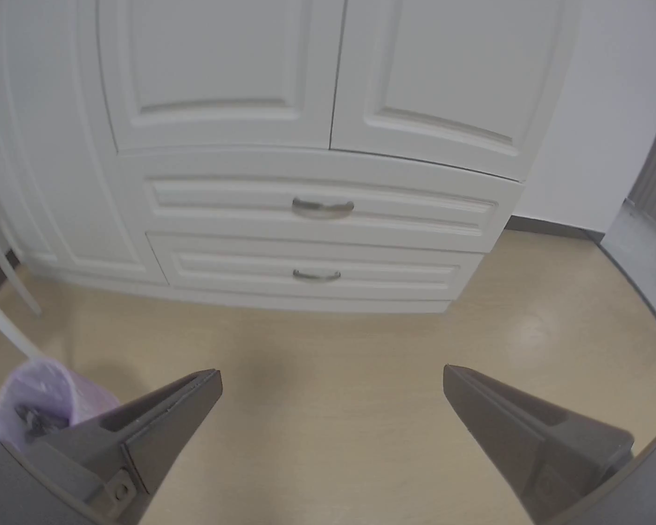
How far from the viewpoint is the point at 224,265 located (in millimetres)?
538

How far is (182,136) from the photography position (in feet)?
1.091

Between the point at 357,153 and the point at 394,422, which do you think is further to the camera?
the point at 394,422

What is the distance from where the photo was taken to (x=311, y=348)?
23.51 inches

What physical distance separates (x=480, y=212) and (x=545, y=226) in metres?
1.194

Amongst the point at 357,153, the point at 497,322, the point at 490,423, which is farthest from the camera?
the point at 497,322

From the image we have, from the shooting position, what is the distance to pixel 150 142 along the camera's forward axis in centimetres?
33.2

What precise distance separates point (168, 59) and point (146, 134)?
0.439 ft

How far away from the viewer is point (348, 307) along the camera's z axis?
2.172ft

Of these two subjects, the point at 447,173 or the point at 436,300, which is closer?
the point at 447,173

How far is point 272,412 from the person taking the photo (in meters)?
0.469

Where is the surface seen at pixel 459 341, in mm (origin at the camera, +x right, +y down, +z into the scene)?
(382, 233, 634)

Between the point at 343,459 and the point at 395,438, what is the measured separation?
0.120 meters

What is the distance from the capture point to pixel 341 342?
616mm

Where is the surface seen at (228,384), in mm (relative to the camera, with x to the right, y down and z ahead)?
(-228, 284, 502)

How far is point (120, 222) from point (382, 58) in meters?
0.613

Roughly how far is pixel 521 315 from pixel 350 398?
0.684 m

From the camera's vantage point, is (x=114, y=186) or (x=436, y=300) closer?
(x=114, y=186)

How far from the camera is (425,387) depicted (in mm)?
534

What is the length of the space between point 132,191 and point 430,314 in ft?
2.716

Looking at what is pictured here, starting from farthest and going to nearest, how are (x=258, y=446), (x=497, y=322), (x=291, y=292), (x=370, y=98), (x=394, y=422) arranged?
(x=497, y=322) → (x=291, y=292) → (x=394, y=422) → (x=258, y=446) → (x=370, y=98)

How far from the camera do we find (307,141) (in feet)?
1.161

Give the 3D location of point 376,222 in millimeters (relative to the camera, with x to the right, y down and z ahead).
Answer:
(93, -76, 456)
